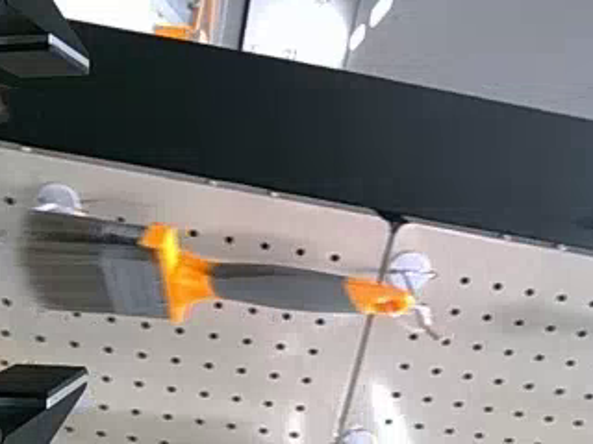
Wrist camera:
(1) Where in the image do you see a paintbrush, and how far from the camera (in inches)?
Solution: (195,282), 9.1 inches
